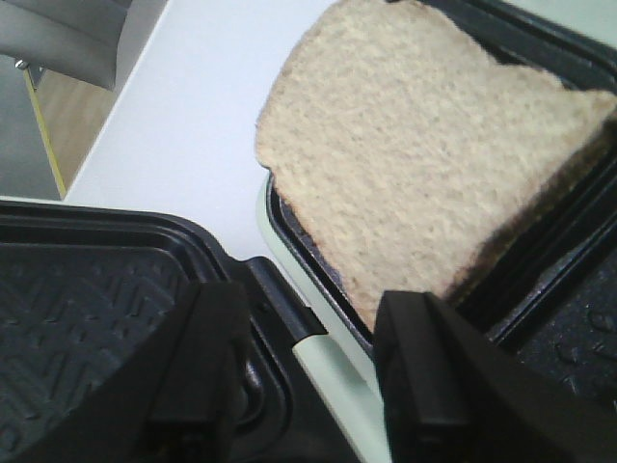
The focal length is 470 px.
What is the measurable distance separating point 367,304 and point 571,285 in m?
0.067

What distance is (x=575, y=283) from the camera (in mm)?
150

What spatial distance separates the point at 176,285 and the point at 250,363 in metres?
0.047

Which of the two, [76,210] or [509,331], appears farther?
[76,210]

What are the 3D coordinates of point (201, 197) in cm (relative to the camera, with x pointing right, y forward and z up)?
(-8.7, 37.8, 1.0)

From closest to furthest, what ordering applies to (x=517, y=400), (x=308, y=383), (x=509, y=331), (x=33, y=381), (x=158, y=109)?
(x=517, y=400), (x=33, y=381), (x=509, y=331), (x=308, y=383), (x=158, y=109)

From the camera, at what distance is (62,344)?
0.152 metres

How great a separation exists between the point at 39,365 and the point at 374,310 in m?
0.110

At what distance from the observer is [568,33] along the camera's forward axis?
0.159 metres

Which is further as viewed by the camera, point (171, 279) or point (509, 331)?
point (171, 279)

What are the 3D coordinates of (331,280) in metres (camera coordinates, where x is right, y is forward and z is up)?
(0.010, 0.214, -0.032)

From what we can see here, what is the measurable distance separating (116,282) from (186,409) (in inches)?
4.93

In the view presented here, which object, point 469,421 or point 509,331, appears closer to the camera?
point 469,421

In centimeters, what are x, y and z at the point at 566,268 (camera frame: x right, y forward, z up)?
(8.2, 15.1, -1.9)

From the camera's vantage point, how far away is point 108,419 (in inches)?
2.71

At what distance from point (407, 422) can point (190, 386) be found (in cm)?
3.8

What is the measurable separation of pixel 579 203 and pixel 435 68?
0.067 metres

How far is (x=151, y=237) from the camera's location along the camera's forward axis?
21.3cm

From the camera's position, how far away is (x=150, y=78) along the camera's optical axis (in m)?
0.470

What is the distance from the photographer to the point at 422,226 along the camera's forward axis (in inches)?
6.51

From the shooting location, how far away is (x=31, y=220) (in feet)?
0.608

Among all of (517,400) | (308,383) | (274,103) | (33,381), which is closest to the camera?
(517,400)

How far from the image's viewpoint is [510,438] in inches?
2.67
